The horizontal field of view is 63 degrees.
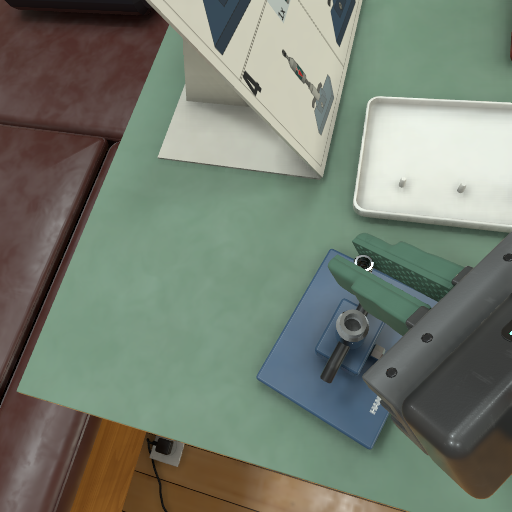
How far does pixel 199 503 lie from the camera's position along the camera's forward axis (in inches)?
42.27

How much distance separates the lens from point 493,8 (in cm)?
48.9

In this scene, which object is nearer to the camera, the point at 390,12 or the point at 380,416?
the point at 380,416

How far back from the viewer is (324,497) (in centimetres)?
103.4

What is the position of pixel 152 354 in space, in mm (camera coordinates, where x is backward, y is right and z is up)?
(-405, -100, -95)

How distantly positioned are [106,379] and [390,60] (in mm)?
465

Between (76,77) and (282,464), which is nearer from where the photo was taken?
(282,464)

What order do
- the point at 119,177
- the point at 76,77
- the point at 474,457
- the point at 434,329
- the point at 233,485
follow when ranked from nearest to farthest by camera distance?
the point at 474,457
the point at 434,329
the point at 119,177
the point at 76,77
the point at 233,485

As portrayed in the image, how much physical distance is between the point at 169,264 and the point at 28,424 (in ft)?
1.12

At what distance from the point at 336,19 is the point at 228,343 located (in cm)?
37.4

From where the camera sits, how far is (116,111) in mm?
764

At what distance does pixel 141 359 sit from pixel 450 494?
0.29 m

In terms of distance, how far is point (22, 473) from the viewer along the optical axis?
553 mm

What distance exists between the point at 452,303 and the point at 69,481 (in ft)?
1.94

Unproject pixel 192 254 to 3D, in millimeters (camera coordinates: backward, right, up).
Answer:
(-437, -66, 2)

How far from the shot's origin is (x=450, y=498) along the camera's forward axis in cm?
32.5

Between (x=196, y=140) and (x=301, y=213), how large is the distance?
0.16 m

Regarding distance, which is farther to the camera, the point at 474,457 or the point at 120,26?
the point at 120,26

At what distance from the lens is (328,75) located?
0.45 meters

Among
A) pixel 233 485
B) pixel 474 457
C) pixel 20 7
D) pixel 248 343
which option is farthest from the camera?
pixel 233 485

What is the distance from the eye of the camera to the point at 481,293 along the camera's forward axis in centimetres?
17.4

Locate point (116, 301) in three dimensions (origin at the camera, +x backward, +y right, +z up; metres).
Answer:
(-0.432, -0.144, -0.047)

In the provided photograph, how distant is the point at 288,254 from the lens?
0.42m
